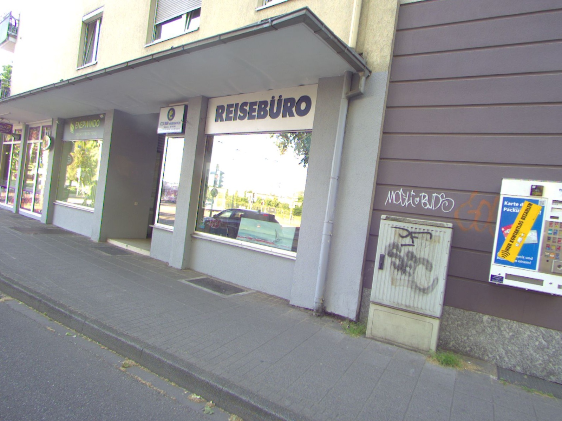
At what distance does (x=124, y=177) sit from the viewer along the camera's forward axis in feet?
29.5

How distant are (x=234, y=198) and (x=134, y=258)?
9.40 feet

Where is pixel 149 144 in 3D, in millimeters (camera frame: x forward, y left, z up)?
(9420, 3496, 1679)

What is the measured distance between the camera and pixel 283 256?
17.0 feet

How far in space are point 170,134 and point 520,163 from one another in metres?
5.96

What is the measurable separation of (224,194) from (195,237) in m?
0.97

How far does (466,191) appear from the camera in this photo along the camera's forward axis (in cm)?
380

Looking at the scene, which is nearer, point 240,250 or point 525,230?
point 525,230

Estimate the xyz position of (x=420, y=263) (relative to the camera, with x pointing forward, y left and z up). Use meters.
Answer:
(3.68, -1.52, -0.55)

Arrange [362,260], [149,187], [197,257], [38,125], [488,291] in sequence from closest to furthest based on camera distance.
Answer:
1. [488,291]
2. [362,260]
3. [197,257]
4. [149,187]
5. [38,125]

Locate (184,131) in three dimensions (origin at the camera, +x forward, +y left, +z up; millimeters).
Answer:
(6833, 1860, 1466)

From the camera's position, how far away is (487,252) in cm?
366

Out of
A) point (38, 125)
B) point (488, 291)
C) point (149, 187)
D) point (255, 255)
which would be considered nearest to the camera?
point (488, 291)

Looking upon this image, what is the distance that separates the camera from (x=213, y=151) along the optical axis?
21.8ft

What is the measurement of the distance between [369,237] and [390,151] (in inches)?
41.6

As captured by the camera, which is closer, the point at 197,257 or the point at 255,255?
the point at 255,255

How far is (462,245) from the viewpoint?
3795 millimetres

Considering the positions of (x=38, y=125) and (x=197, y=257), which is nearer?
(x=197, y=257)

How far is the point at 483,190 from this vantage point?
3706 millimetres

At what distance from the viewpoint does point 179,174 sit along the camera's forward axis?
280 inches

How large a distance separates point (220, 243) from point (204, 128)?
2119mm

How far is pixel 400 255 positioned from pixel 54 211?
10.9 meters

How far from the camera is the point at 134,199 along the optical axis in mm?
9261
